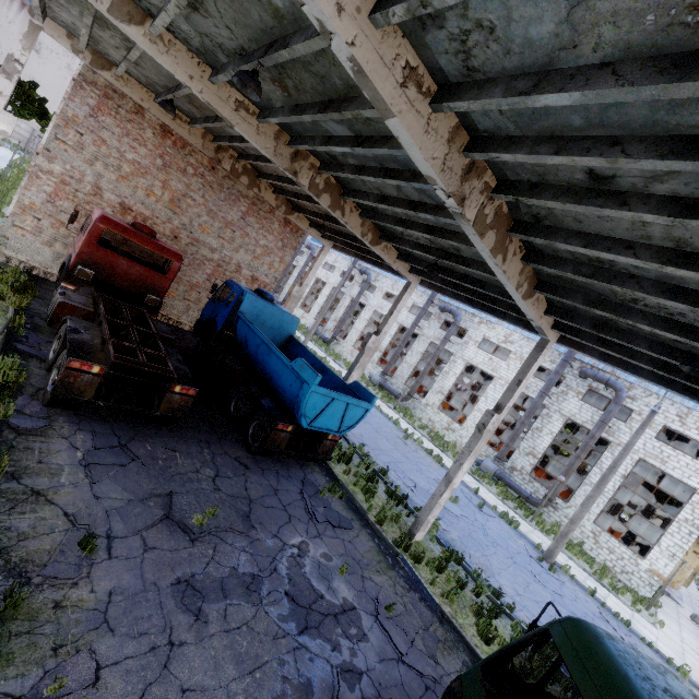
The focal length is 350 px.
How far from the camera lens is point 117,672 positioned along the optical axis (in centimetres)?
424

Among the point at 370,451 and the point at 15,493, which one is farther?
the point at 370,451

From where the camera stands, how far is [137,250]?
1525 centimetres

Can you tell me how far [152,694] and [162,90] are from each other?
1567 cm

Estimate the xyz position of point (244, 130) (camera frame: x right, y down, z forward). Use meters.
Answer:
(-2.66, -5.53, 8.82)

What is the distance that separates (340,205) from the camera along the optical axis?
1128 centimetres

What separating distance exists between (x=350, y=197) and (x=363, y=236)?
5.83ft

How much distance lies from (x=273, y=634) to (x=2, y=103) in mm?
16439

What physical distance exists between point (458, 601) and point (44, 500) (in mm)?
9895

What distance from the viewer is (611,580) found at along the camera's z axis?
18.5 m

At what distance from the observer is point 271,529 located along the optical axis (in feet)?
26.4

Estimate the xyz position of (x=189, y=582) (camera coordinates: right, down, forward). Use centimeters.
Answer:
(-265, 386, 578)

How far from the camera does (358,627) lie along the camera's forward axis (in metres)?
6.89

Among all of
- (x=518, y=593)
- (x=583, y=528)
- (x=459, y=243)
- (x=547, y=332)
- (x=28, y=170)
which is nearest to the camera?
(x=459, y=243)

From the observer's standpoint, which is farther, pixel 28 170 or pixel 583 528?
pixel 583 528

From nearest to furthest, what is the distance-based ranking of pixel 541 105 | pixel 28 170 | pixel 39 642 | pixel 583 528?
pixel 541 105
pixel 39 642
pixel 28 170
pixel 583 528

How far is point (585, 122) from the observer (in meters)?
3.98

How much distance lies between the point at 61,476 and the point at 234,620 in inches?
155

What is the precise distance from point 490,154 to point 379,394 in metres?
28.7

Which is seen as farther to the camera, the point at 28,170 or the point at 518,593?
the point at 28,170

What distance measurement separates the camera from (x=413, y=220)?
10.1 m

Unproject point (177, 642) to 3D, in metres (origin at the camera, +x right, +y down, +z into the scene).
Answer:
(-2.41, 4.10, 4.89)

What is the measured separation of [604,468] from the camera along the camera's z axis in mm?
23078
